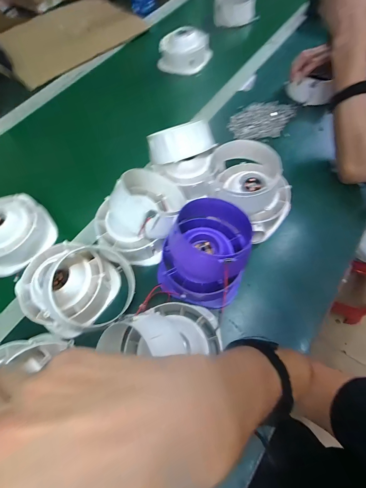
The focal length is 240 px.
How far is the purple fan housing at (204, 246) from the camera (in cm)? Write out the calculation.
Endpoints: (223, 200), (187, 302)
True size ≈ 16.6 cm
Size in pixels = √((223 − 187)² + (302 − 200)²) = 108 px
Distance = focal length × true size ÷ size in pixels = 240 × 16.6 ÷ 108 = 36.9 cm
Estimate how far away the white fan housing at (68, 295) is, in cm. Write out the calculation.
Endpoints: (14, 290), (135, 290)
True size ≈ 19.5 cm
Size in pixels = 135 − 14 = 121 px
Distance = focal length × true size ÷ size in pixels = 240 × 19.5 ÷ 121 = 38.7 cm
